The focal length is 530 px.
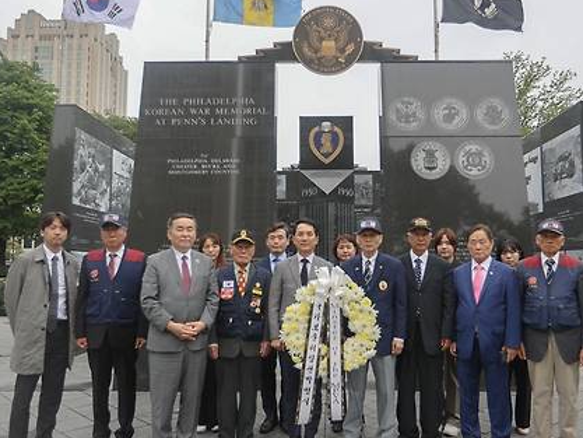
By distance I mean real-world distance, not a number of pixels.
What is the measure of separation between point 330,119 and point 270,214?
4.22 metres

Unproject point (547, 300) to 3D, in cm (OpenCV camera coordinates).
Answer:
(203, 64, 413)

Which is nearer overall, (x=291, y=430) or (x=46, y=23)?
(x=291, y=430)

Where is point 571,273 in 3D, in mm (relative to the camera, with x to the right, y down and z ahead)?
(2221, 432, 4119)

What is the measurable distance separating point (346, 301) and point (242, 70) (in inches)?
178

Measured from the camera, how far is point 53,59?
1374 inches

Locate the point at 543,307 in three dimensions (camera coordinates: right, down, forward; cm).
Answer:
(200, 70, 412)

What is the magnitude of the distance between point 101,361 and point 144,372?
200 centimetres

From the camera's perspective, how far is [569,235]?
859 cm

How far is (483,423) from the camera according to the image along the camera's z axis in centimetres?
510

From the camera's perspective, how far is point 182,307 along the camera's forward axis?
13.6ft

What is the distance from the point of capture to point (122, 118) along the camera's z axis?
38038 millimetres

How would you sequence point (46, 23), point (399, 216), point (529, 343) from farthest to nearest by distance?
point (46, 23) → point (399, 216) → point (529, 343)

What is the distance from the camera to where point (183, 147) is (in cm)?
733

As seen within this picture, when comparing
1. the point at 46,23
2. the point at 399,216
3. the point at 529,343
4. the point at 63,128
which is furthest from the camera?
the point at 46,23

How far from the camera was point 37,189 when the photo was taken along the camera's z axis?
2405 cm

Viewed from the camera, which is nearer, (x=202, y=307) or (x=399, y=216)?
(x=202, y=307)

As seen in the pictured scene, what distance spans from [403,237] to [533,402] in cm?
311

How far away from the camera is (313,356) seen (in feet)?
13.5

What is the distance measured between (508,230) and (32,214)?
2248cm

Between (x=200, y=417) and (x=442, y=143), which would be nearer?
(x=200, y=417)

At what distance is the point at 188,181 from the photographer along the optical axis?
7.27 metres

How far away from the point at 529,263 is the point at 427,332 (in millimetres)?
1018
